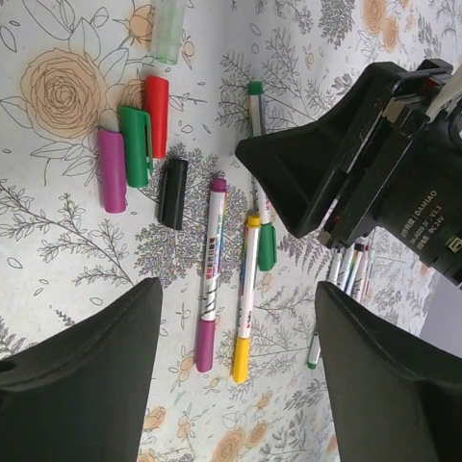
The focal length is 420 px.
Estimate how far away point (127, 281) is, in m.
0.242
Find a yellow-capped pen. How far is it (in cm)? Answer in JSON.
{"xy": [254, 223], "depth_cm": 30.2}
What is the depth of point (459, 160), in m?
0.191
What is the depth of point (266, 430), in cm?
41.8
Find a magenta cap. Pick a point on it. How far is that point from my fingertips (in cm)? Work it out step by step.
Where the fingertips would meet: pixel (240, 287), depth ≈ 14.9 cm
Magenta cap: pixel (110, 139), depth ≈ 20.0 cm
Forward = object depth − fingertip depth = 20.0 − 14.9 = 5.1 cm
Right of the fingertips ≈ -6.4 cm
Down from the fingertips ≈ -6.5 cm
Straight-line distance = √(forward² + right² + down²) = √(5.1² + (-6.4)² + (-6.5)²) = 10.5 cm
